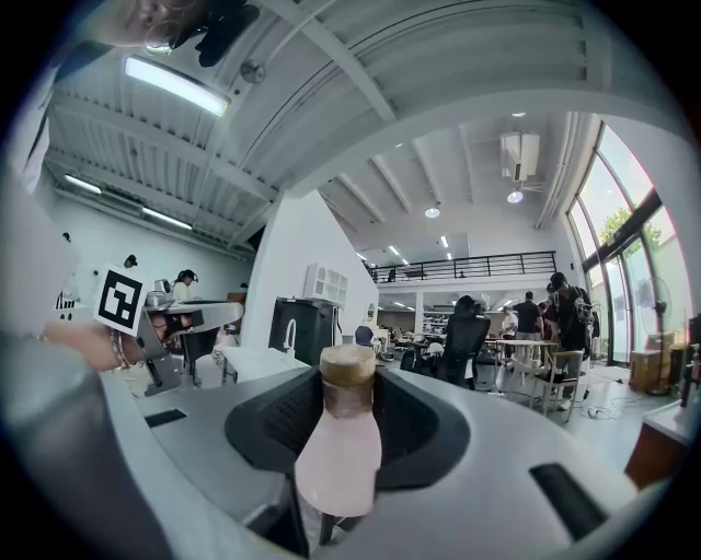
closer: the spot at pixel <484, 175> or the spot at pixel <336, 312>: The spot at pixel <336, 312>
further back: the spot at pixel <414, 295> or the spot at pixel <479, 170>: The spot at pixel <414, 295>
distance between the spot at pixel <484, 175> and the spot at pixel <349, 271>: 5.99 meters
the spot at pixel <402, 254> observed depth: 8.43 meters
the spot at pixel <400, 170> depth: 5.31 meters
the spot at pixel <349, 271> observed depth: 4.23 meters
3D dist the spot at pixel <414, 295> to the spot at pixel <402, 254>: 2.51 meters
